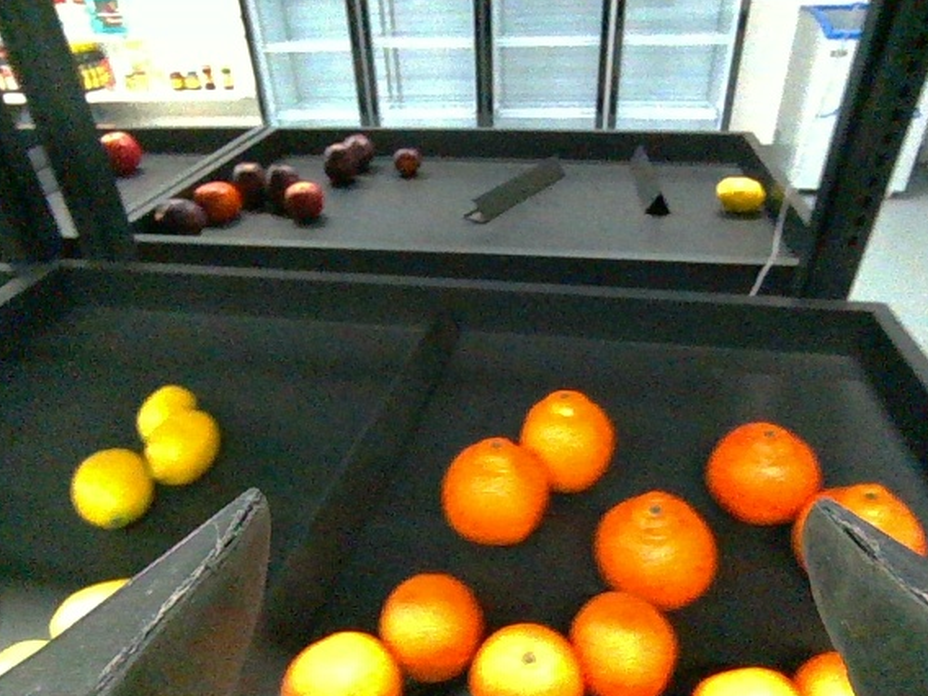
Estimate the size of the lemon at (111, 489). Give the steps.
True size ~ 7.8 cm
Edge pixels: (111, 450), (111, 528)
Apparent size = 528 - 450 = 78 px
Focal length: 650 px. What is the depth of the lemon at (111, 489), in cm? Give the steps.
Distance from the camera = focal length * true size / apparent size = 650 * 7.8 / 78 = 65.0 cm
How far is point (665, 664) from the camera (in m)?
0.447
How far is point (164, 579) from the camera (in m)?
0.076
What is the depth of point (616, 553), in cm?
51.8
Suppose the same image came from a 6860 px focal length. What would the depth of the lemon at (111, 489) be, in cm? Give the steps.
Distance from the camera = focal length * true size / apparent size = 6860 * 7.8 / 78 = 686.0 cm
